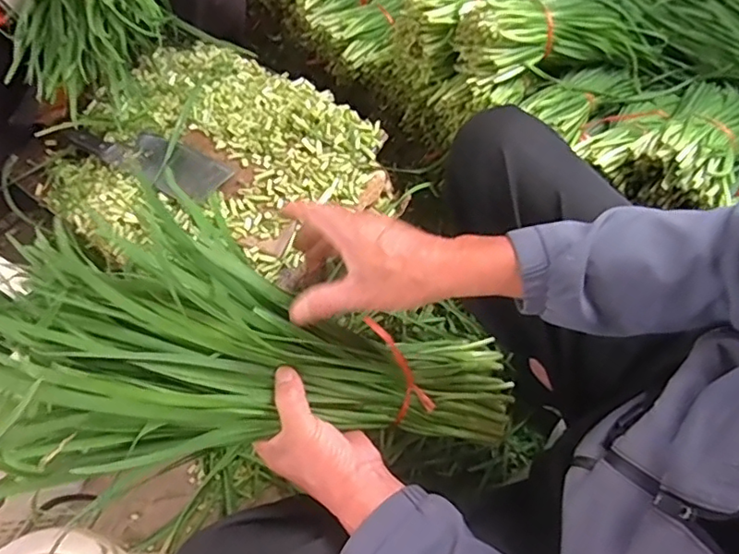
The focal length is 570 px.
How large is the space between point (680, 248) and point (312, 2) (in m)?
0.799

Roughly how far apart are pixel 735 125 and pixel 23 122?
1.123 meters

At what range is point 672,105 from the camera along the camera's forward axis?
865 millimetres

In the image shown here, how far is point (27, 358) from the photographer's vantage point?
44.6cm

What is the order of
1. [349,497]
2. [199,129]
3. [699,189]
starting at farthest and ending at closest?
1. [199,129]
2. [699,189]
3. [349,497]

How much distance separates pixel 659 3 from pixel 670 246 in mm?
658

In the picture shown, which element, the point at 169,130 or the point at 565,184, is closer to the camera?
the point at 565,184

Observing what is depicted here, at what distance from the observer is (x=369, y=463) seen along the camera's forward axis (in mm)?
491

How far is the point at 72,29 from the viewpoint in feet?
2.482

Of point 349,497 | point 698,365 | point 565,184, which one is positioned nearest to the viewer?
point 698,365

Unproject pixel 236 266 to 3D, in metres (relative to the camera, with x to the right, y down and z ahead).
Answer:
(-0.113, -0.009, 0.494)

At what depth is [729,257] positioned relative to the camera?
39.9cm

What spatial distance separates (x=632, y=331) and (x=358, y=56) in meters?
0.692

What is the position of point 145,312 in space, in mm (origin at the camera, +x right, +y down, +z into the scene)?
(-183, 29, 477)

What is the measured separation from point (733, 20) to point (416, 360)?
75.7 cm

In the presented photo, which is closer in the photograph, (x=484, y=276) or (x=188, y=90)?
(x=484, y=276)

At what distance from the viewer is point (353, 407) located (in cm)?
51.4

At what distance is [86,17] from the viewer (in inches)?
28.08

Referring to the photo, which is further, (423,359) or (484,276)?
(423,359)

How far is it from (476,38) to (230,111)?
365 millimetres

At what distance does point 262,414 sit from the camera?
48.3cm

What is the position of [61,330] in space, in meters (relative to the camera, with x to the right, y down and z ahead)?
(-0.242, 0.042, 0.462)

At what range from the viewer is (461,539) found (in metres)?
0.449
